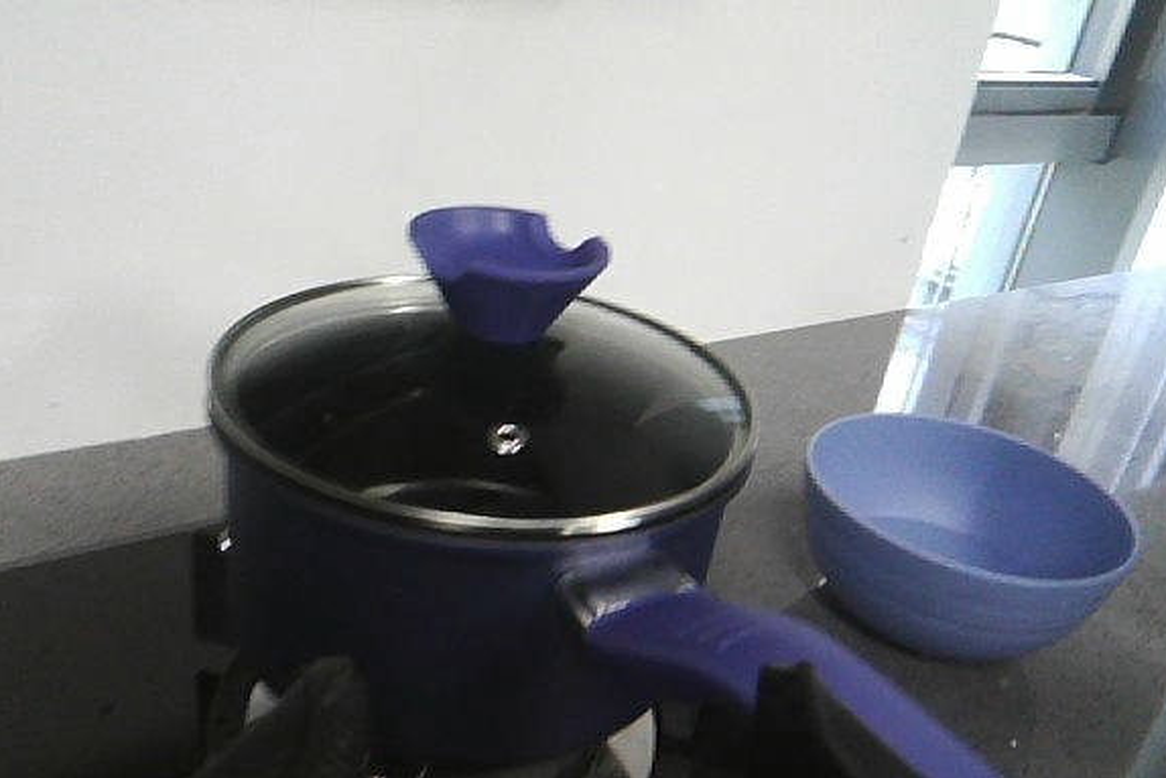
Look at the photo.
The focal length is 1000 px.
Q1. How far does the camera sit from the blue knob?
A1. 27.4 cm

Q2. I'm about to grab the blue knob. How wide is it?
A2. 4.7 cm

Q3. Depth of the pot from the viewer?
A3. 25.7 cm

